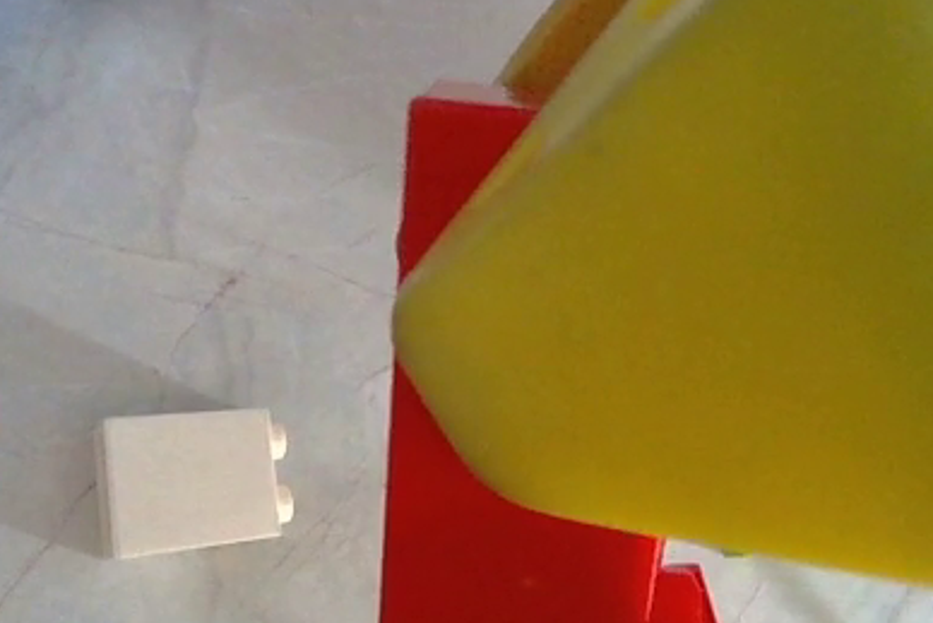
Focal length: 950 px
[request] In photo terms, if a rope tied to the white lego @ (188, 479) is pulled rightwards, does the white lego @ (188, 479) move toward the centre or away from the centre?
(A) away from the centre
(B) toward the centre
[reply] (B) toward the centre
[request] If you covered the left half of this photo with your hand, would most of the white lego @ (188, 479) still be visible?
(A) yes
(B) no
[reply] (B) no
